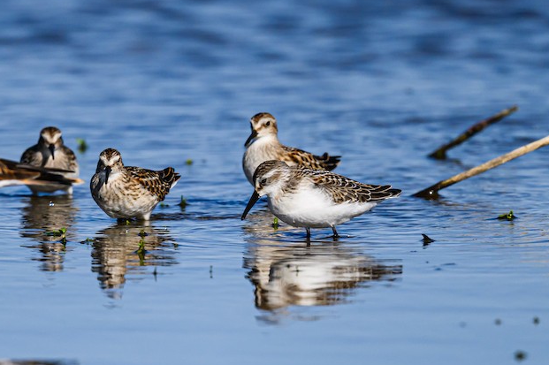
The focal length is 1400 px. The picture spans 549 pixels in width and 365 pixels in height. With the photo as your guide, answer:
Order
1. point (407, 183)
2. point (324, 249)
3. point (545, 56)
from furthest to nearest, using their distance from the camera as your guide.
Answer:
point (545, 56)
point (407, 183)
point (324, 249)

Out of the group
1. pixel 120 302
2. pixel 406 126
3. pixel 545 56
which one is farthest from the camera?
pixel 545 56

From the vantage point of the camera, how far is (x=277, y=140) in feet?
52.3

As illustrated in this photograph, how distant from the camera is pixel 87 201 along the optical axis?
16286mm

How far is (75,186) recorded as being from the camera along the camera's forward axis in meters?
17.0

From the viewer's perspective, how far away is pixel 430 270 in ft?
37.7

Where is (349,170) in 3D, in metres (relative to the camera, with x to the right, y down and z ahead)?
(0.88, -0.15, 16.43)

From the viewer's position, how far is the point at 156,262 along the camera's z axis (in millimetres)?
12189

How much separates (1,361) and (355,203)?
5.18m

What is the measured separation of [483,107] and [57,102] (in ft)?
20.4

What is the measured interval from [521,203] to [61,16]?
14304 mm

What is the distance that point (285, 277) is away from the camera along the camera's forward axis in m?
11.5

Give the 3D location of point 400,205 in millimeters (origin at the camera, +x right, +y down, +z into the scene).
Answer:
(1331, 242, 14702)

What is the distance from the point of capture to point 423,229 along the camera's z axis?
44.1 ft

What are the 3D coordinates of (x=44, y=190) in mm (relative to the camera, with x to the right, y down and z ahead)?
(-2636, 93, 16097)

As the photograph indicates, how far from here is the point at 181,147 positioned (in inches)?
705

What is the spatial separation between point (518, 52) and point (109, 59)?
7011 millimetres

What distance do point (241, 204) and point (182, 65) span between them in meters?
8.54

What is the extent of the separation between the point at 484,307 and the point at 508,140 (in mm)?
8338

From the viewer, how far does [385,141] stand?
18.0 meters

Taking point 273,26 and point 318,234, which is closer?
point 318,234

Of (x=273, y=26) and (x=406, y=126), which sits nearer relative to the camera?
(x=406, y=126)

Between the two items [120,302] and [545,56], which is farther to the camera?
[545,56]
